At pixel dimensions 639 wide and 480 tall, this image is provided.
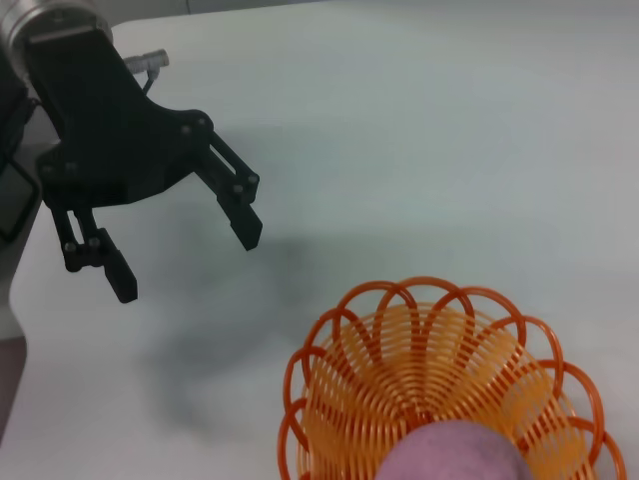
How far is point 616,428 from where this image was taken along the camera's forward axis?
0.905 ft

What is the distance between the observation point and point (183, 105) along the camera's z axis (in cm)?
52.3

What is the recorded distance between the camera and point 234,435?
0.286 meters

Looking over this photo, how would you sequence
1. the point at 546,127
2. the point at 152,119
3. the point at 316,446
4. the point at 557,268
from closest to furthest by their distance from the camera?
the point at 316,446 → the point at 152,119 → the point at 557,268 → the point at 546,127

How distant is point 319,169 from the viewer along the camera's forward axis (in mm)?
441

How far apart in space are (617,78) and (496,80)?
0.097m

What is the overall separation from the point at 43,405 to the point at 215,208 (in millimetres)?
165

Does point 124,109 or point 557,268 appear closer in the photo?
point 124,109

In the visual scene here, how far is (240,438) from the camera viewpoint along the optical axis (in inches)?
11.21

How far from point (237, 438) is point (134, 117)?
0.517ft

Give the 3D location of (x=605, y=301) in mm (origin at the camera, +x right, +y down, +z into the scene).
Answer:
(151, 32, 331)

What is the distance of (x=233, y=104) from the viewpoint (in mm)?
519

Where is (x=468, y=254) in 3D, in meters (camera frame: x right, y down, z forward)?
(0.086, 0.008, 0.365)

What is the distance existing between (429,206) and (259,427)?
0.187 meters

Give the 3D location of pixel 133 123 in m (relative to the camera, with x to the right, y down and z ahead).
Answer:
(-0.090, -0.055, 0.283)

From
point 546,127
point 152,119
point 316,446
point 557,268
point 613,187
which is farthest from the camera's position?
point 546,127

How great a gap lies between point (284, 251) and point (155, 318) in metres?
0.087

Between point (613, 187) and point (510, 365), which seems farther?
point (613, 187)

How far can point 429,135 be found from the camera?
1.520ft

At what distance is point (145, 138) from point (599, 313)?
0.249 meters

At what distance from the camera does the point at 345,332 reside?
0.940 feet

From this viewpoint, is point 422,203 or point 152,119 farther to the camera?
point 422,203

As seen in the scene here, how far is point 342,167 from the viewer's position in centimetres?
44.0
